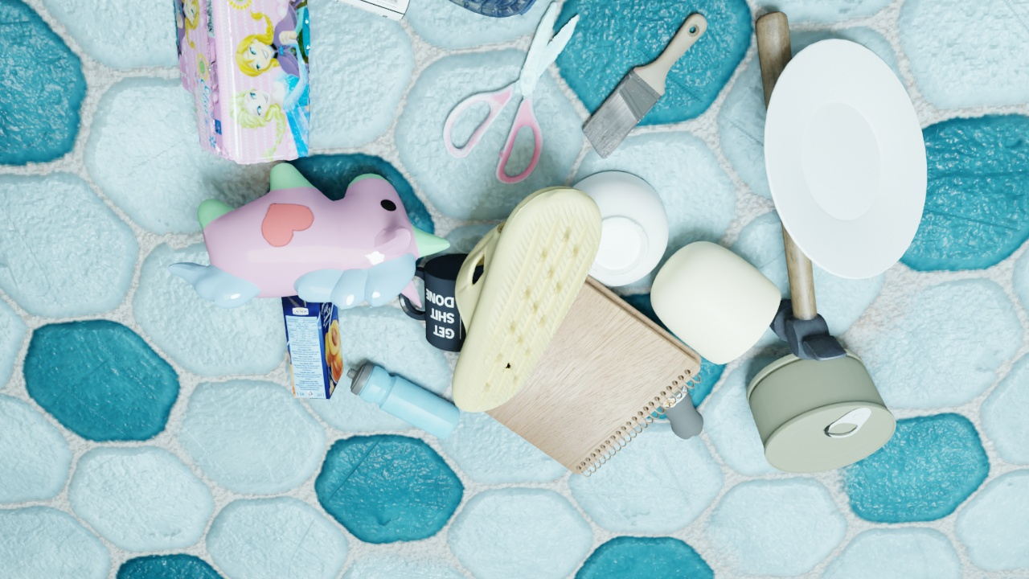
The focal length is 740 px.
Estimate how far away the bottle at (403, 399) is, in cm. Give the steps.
Edge pixels: (349, 371), (456, 425)
Physical span across the line of sight ~ 13.2 cm
Span in the image = sqrt((456 - 349)**2 + (425 - 371)**2) = 120 px
Distance from the camera = focal length * physical span / span in the image = 740 * 13.2 / 120 = 81.4 cm
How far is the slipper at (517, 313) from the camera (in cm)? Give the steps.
Edge pixels: (580, 191), (456, 405)
Physical span across the line of sight ~ 22.8 cm
Span in the image = sqrt((580 - 456)**2 + (405 - 191)**2) = 247 px
Distance from the camera = focal length * physical span / span in the image = 740 * 22.8 / 247 = 68.3 cm
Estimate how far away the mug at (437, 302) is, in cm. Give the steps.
Edge pixels: (446, 253), (446, 351)
Physical span across the line of sight ~ 9.9 cm
Span in the image = 351 - 253 = 98 px
Distance from the camera = focal length * physical span / span in the image = 740 * 9.9 / 98 = 74.8 cm
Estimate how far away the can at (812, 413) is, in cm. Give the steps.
Edge pixels: (753, 417), (894, 417)
Physical span across the line of sight ~ 14.5 cm
Span in the image = 894 - 753 = 141 px
Distance from the camera = focal length * physical span / span in the image = 740 * 14.5 / 141 = 76.1 cm
